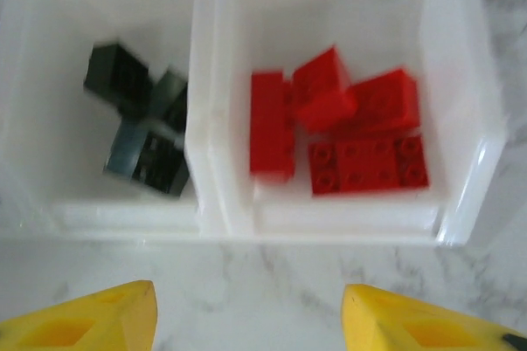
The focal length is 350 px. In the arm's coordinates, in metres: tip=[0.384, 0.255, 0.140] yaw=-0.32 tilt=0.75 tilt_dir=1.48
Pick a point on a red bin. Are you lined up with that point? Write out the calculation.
Red bin: at (457, 130)
Spot straight below the gripper: (292, 285)
Gap right in the picture ≈ 0.078 m
Gap up in the picture ≈ 0.065 m
Picture right, in the arm's axes = (cos(yaw), sin(yaw)) = (cos(-0.32), sin(-0.32)) = (0.949, -0.315)
Picture up, in the arm's axes = (-sin(yaw), cos(yaw)) = (0.315, 0.949)
Move = gap right * picture right + gap up * picture up = 0.078 * (0.949, -0.315) + 0.065 * (0.315, 0.949) = (0.094, 0.037) m
Goal = tip + move = (0.384, 0.255) + (0.094, 0.037) = (0.478, 0.292) m
Distance to move = sqrt(0.094^2 + 0.037^2) = 0.101 m
Lined up (within 0.02 m)? 0.101 >= 0.02, so no
